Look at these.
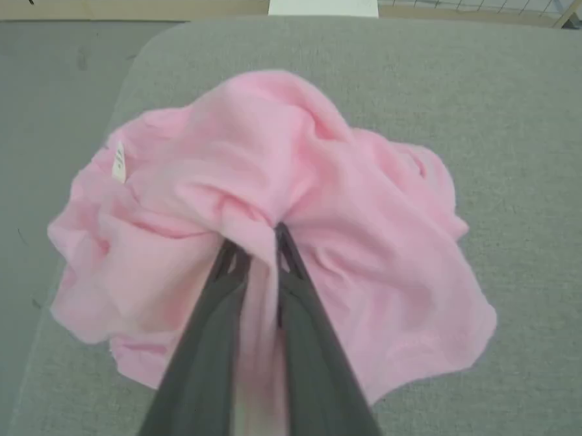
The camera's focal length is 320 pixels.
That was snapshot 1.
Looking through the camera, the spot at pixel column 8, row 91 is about 63.3 cm away.
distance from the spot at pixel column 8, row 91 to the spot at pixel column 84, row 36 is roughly 22.3 cm
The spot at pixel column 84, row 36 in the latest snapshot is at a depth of 70.1 cm.
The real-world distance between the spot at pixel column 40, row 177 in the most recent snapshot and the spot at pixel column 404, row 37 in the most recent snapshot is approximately 62.9 cm.
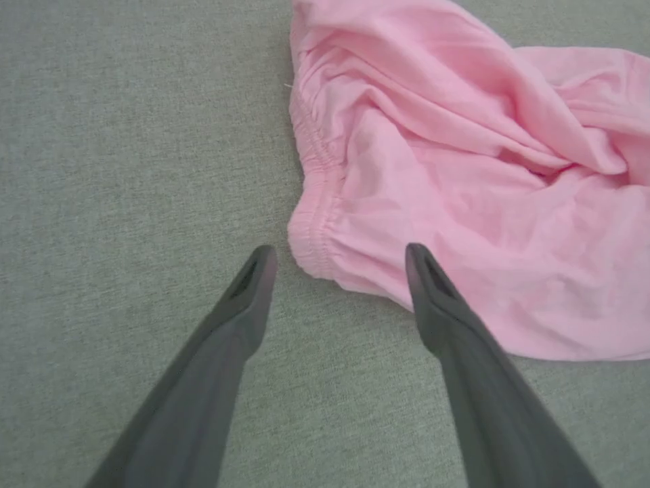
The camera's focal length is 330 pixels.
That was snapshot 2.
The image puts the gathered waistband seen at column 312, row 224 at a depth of 14.6 cm.
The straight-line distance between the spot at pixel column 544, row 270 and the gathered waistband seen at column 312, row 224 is 12.2 cm.
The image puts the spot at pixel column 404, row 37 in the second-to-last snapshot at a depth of 25.8 cm.
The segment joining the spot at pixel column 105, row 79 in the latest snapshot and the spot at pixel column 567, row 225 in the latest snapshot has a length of 27.1 cm.
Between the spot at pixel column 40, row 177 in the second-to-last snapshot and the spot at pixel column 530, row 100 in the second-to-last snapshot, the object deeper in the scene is the spot at pixel column 40, row 177 in the second-to-last snapshot.
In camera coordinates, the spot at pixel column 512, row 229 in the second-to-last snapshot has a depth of 19.5 cm.
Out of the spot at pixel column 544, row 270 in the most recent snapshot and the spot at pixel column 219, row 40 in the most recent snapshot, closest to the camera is the spot at pixel column 544, row 270 in the most recent snapshot.
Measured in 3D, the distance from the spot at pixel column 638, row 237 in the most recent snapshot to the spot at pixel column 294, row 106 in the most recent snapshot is 21.3 cm.
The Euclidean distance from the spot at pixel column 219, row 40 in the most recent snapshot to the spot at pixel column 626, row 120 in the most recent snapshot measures 24.9 cm.
